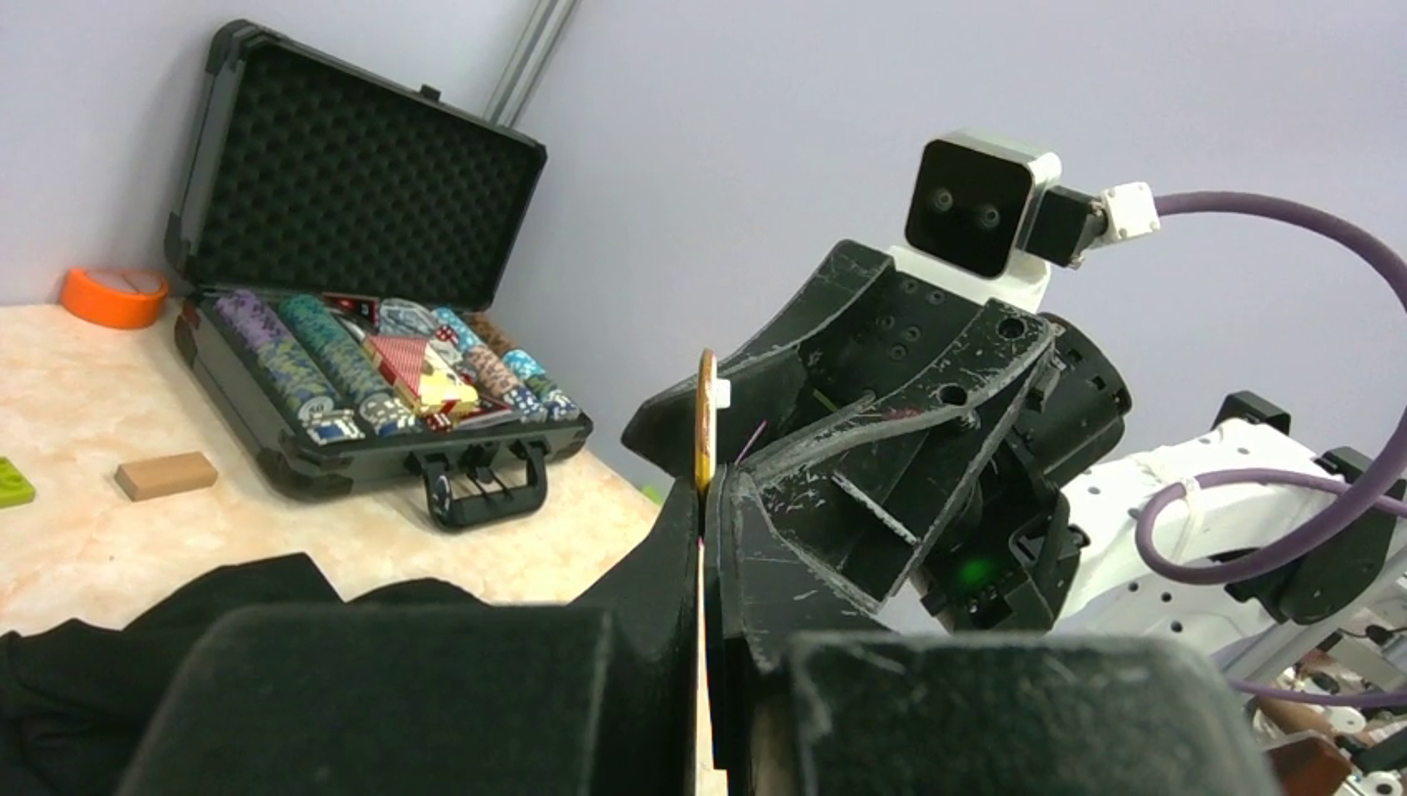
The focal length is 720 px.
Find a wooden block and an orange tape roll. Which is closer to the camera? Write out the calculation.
Wooden block: at (163, 476), depth ≈ 47.1 cm
Orange tape roll: at (115, 299), depth ≈ 56.0 cm
Compare the depths: 47.1 < 56.0
Closer: wooden block
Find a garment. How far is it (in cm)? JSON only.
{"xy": [85, 675], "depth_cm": 31.7}
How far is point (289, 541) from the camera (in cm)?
49.7
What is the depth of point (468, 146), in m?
0.723
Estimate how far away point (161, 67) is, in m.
0.521
